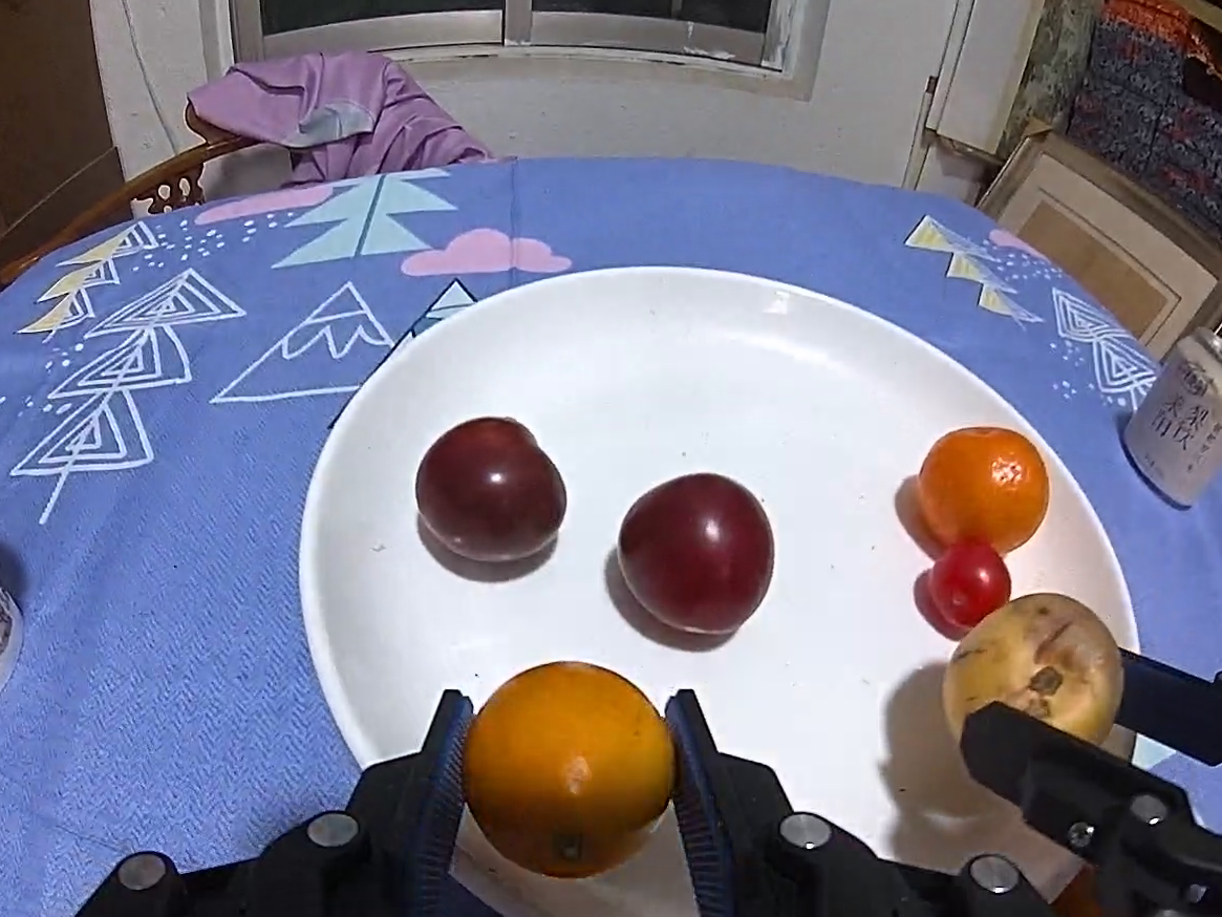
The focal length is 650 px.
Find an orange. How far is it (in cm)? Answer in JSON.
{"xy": [566, 767], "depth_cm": 9.6}
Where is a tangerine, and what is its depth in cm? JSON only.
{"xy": [984, 488], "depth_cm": 16.7}
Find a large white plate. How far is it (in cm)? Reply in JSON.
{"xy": [681, 332], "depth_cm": 24.5}
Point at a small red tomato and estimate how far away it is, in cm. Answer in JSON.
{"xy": [967, 582], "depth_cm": 16.2}
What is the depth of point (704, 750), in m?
0.098
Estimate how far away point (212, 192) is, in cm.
95.9
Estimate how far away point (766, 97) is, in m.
1.005
